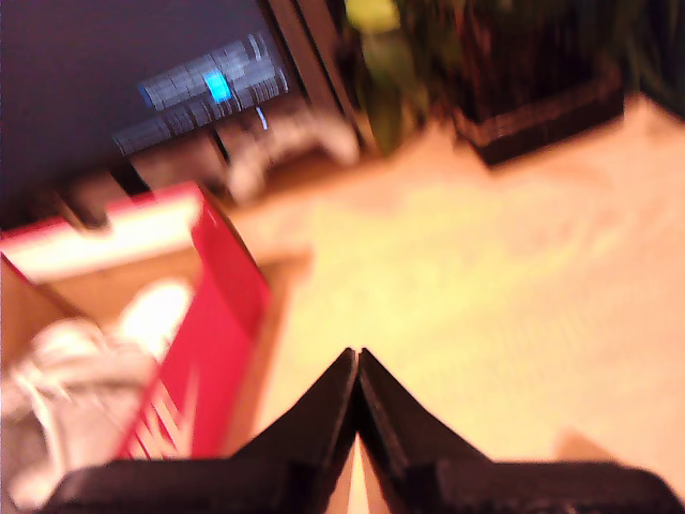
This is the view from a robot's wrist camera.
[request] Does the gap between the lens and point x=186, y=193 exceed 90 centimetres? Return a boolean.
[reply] false
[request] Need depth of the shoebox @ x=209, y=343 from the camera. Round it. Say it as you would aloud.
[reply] thirty-two centimetres
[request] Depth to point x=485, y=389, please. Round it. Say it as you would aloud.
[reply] twenty-seven centimetres
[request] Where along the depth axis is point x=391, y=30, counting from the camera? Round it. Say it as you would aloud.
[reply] thirty-seven centimetres
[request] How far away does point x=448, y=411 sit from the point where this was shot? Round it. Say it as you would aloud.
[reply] twenty-seven centimetres
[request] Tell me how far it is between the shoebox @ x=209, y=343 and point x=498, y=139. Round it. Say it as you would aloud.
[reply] twenty-seven centimetres
